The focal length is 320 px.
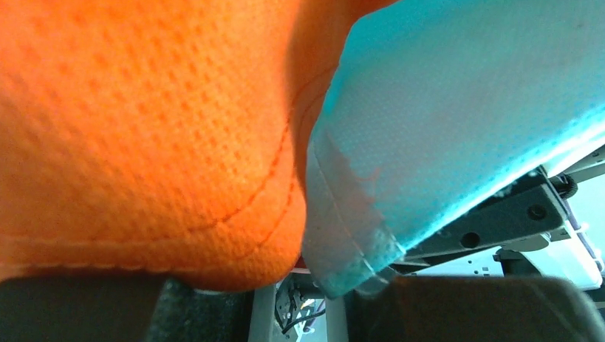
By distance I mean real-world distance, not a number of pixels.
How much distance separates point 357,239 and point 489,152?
0.037 m

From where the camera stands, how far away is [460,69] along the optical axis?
8.2 centimetres

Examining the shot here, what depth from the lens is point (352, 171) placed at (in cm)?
8.0

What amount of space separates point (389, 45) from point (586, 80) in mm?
47

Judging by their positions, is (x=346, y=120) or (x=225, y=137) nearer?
(x=225, y=137)

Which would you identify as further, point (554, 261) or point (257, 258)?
point (554, 261)

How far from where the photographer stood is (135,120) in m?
0.048

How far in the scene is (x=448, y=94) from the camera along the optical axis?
8.1cm

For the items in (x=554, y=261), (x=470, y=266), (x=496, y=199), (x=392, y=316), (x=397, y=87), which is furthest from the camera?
(x=470, y=266)

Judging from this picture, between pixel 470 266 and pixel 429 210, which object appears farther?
pixel 470 266

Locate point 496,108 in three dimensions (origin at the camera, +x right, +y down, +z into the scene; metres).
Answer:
(0.048, -0.015, 0.078)

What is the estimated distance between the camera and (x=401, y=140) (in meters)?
0.079

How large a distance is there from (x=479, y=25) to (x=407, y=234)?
2.28 inches

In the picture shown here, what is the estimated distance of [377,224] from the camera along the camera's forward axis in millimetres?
74

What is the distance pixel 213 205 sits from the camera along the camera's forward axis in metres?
0.055

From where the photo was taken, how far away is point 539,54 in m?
0.078

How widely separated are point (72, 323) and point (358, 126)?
0.070 meters

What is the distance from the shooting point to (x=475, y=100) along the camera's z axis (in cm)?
7.9

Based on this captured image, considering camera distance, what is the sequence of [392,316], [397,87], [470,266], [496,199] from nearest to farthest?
[392,316], [397,87], [496,199], [470,266]

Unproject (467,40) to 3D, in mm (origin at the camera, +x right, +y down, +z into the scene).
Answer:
(43, -34, 82)

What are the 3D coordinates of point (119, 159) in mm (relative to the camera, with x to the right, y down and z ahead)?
(-28, -2, 48)

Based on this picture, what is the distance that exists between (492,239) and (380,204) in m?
0.116

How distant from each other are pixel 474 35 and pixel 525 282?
71 mm
